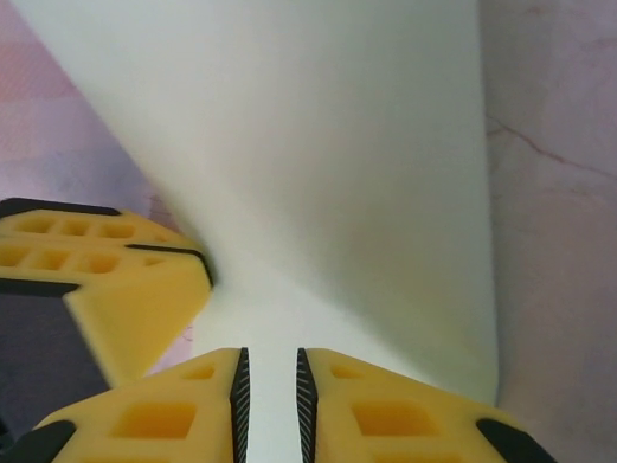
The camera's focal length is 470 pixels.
> what move, relative to the hand itself, reaches the paper located at (280, 60)
1: right by 1 millimetre, then up by 54 millimetres, then forward by 37 millimetres 2: right by 1 millimetre, then down by 54 millimetres, then forward by 37 millimetres
1
